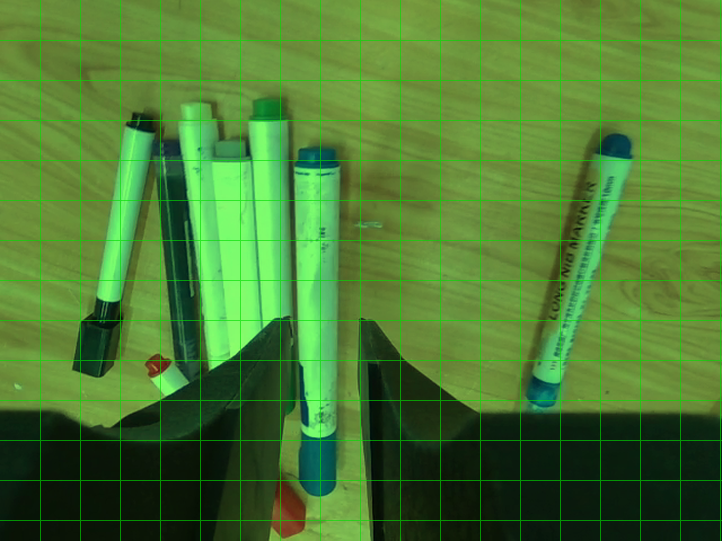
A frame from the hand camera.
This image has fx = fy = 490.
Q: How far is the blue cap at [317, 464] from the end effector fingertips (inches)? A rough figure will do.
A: 3 inches
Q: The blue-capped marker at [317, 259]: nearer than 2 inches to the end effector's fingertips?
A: yep
